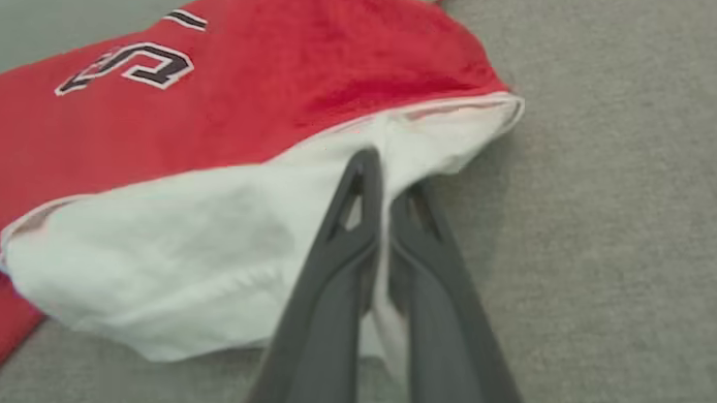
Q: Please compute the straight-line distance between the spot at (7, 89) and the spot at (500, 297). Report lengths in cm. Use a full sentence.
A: The Euclidean distance from the spot at (7, 89) to the spot at (500, 297) measures 23 cm.
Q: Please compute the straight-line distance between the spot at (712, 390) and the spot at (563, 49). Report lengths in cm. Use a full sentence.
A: The Euclidean distance from the spot at (712, 390) to the spot at (563, 49) measures 13 cm.
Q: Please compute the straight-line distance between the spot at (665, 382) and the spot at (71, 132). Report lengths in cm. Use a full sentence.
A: The Euclidean distance from the spot at (665, 382) to the spot at (71, 132) measures 22 cm.
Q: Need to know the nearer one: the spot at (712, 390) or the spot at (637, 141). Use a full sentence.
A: Between the spot at (712, 390) and the spot at (637, 141), the one that comes first in depth is the spot at (712, 390).
